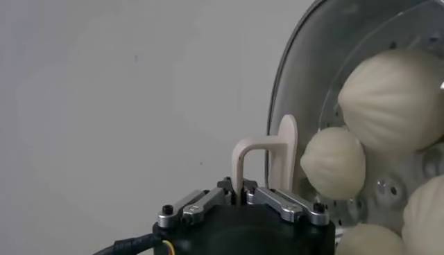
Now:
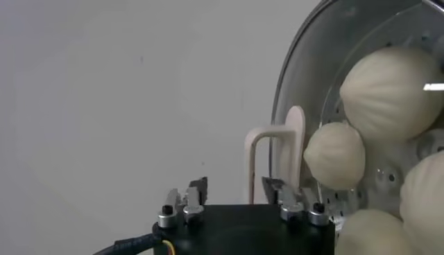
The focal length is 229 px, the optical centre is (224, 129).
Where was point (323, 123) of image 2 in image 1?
[322, 128]
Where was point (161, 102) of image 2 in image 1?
[156, 102]
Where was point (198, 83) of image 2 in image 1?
[194, 82]
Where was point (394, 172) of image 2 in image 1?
[396, 185]
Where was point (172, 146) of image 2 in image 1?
[167, 147]
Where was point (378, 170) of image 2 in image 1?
[378, 183]
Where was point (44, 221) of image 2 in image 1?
[39, 222]
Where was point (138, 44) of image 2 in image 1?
[131, 41]
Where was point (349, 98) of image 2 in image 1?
[347, 105]
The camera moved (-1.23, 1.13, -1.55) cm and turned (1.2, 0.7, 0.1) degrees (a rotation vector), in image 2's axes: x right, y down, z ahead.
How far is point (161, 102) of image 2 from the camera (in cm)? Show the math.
Match in image 1: (156, 102)
Lens distortion: small
Without the rotation = (156, 102) rotated by (-1.2, -0.7, -0.1) degrees = (153, 107)
Disparity in x = 153 − 161 = -8 px, too small to triangulate
Depth ≈ 49.1 cm
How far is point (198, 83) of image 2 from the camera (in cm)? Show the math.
Match in image 1: (194, 82)
Lens distortion: small
Without the rotation = (194, 82) rotated by (-1.2, -0.7, -0.1) degrees = (191, 87)
Disparity in x = 191 − 198 = -7 px, too small to triangulate
Depth ≈ 48.8 cm
